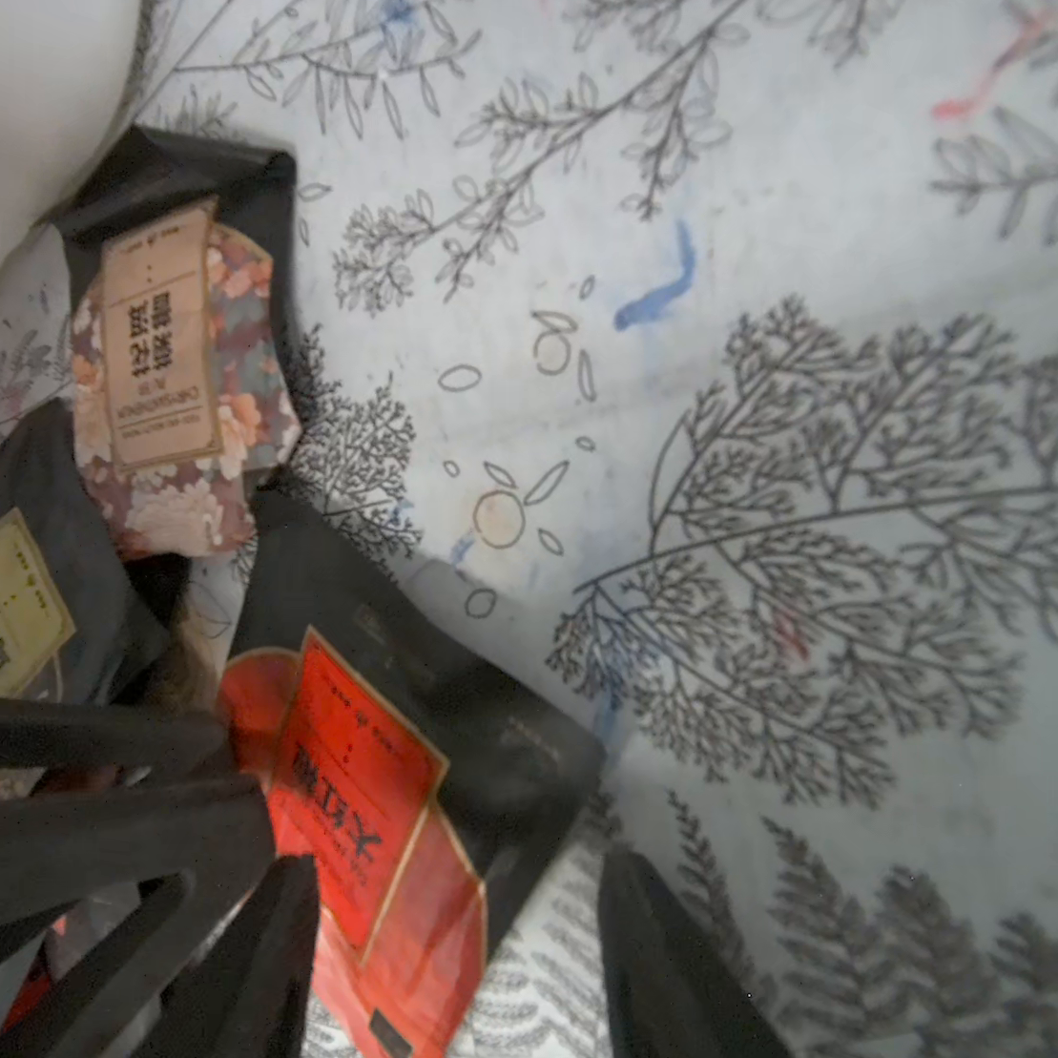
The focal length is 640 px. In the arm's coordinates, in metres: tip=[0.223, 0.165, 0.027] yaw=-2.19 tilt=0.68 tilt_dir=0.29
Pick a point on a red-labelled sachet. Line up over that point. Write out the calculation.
Red-labelled sachet: at (374, 795)
Where the gripper would land: (494, 857)
Error right in the image: about -0.024 m
Error up in the image: about 0.004 m
Image right, in the arm's axes = (cos(yaw), sin(yaw)) = (cos(-2.19), sin(-2.19)) = (-0.580, -0.814)
Image up, in the arm's axes = (-sin(yaw), cos(yaw)) = (0.814, -0.580)
Move = error right * image right + error up * image up = -0.024 * (-0.580, -0.814) + 0.004 * (0.814, -0.580) = (0.017, 0.017) m
New position = tip + move = (0.223, 0.165) + (0.017, 0.017) = (0.240, 0.182) m
Distance to move = sqrt(0.017^2 + 0.017^2) = 0.024 m
Lined up already (within 0.02 m)? 0.024 >= 0.02, so no
